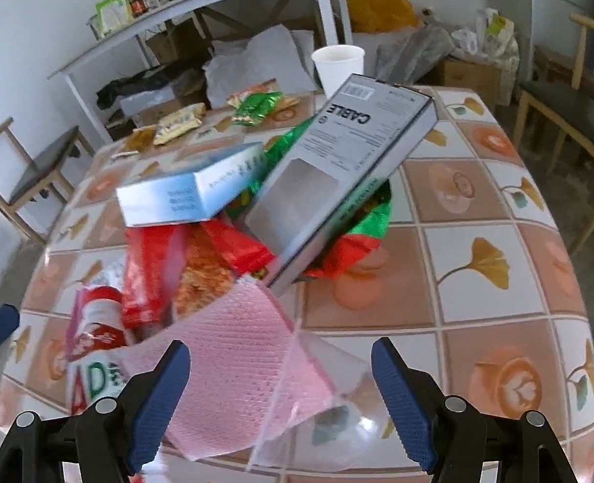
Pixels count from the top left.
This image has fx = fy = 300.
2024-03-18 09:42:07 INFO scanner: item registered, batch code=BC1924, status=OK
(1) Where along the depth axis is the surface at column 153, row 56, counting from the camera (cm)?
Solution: 145 cm
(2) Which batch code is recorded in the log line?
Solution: The recorded batch code is BC1924.
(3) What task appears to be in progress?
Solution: Picking up items from a cluttered table
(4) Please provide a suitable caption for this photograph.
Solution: Assorted packages and a pink cloth lie on a patterned table in front of a gripper.
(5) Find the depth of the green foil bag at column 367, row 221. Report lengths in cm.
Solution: 19 cm
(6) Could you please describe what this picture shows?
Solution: The picture shows two dark gripper fingers in front of a table with a leaf-and-cup tile pattern, on which boxes, snack packets, a pink cloth and a white cup are placed, with chairs and stored items in the background.
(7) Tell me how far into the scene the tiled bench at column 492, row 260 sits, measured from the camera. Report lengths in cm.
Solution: 21 cm
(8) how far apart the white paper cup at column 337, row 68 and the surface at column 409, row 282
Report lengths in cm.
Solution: 30 cm
